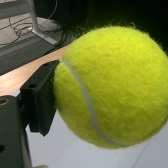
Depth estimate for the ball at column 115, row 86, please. 6.9 centimetres
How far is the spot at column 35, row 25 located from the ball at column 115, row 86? 200.7 centimetres
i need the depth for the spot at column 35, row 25 186.0 centimetres
